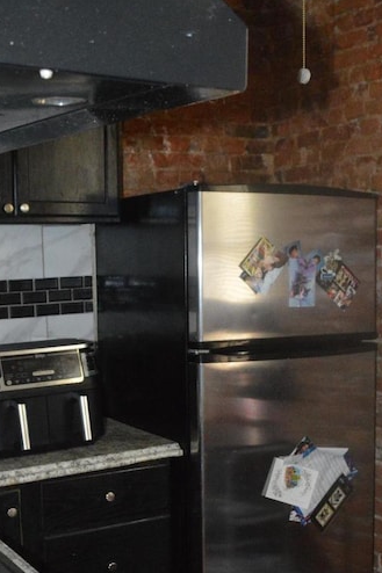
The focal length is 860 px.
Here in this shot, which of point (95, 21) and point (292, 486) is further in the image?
point (292, 486)

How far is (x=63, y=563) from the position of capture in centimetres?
264

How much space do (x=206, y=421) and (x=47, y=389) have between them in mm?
524

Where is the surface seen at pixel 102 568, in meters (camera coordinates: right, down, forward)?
(-0.28, 0.90, 2.70)

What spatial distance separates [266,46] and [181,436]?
5.65ft

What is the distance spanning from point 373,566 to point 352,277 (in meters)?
1.06

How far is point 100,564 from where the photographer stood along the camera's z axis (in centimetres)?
270

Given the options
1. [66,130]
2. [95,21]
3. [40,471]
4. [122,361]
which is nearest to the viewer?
[95,21]

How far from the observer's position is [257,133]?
3618mm

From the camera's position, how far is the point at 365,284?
117 inches

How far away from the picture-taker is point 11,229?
3.17 m

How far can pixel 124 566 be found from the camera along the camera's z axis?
273 cm

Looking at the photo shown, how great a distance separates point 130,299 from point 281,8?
1380mm

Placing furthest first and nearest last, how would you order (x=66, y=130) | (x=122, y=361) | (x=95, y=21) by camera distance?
(x=122, y=361)
(x=66, y=130)
(x=95, y=21)

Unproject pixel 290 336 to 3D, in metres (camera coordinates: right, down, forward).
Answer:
(0.33, 0.17, 2.83)

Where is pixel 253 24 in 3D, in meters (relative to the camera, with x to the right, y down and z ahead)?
(0.25, -1.06, 3.59)

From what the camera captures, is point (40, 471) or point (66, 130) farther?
point (40, 471)

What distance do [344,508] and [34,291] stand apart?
1.37 m

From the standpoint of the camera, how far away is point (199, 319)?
2.67 meters

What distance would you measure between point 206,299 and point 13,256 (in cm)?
88

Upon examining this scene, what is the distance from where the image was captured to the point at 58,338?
10.8 feet

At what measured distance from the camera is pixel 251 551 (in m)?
2.76

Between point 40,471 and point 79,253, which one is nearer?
point 40,471
